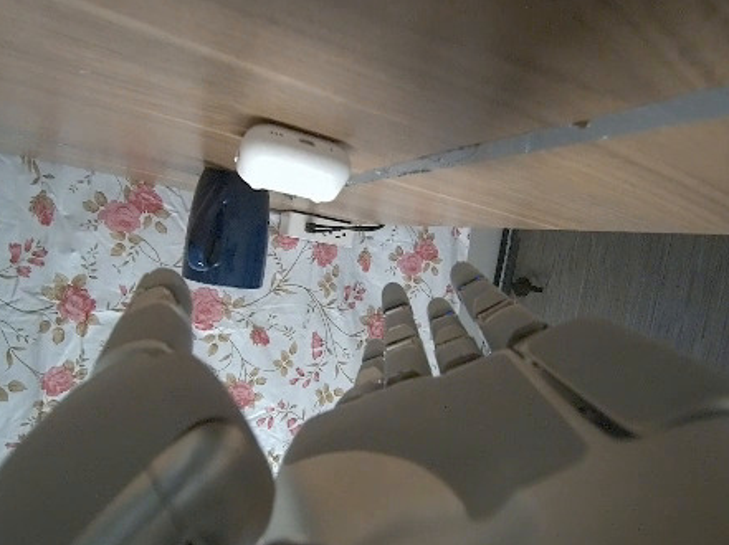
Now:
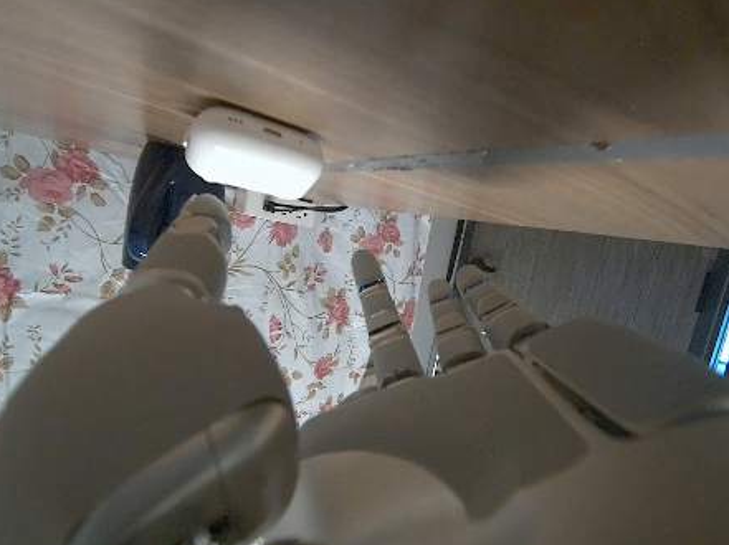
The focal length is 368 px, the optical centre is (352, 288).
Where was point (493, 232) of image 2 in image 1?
[539, 246]
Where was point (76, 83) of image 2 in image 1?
[153, 116]
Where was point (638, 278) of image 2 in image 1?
[705, 293]
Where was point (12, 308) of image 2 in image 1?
[88, 324]
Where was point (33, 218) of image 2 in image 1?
[108, 245]
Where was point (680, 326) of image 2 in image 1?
out of view
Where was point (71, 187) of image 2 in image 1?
[139, 217]
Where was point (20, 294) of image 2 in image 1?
[95, 312]
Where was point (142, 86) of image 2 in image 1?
[203, 112]
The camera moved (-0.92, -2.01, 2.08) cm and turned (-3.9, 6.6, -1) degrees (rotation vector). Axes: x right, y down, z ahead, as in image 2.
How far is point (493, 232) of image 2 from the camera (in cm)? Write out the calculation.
Match in image 1: (539, 246)
Lens distortion: small
Corrected for the turn = (539, 246) rotated by (3.9, -6.6, 1) degrees = (491, 226)
Disparity in y = 226 - 232 = -6 px, too small to triangulate
Estimated depth ≈ 180.6 cm
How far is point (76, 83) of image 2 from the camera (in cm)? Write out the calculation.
Match in image 1: (153, 116)
Lens distortion: small, but non-square pixels can throw off triangulation
Estimated depth ≈ 16.8 cm
